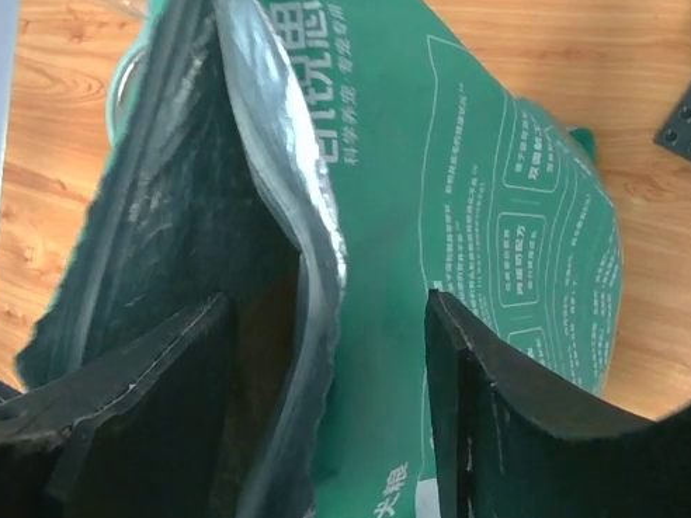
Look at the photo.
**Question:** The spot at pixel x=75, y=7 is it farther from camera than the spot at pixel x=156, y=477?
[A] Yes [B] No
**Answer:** [A]

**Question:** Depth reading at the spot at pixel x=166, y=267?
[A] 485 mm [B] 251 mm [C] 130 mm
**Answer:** [C]

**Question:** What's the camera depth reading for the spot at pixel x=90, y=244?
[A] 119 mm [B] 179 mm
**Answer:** [A]

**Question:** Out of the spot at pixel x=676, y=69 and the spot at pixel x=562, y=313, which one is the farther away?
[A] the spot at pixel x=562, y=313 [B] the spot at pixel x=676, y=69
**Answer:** [B]

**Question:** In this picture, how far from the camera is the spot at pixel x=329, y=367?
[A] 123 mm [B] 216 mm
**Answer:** [A]

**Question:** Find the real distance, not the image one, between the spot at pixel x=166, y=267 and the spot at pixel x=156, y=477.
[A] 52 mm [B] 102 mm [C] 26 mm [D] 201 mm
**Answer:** [A]

